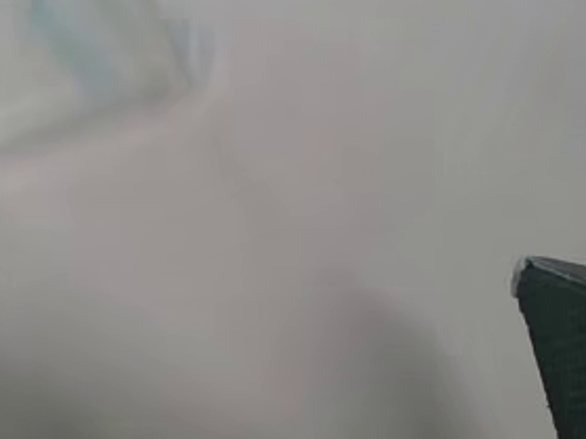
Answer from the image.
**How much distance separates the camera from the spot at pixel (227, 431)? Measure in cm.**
Roughly 11.5 cm.

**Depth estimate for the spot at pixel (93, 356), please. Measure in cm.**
About 11.7 cm from the camera.

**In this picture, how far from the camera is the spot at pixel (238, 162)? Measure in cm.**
About 14.9 cm from the camera.

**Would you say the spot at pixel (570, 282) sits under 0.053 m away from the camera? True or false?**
false

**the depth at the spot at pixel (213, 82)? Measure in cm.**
The camera is 16.1 cm from the spot at pixel (213, 82).

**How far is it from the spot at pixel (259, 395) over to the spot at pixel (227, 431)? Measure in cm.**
My estimate is 0.7 cm.

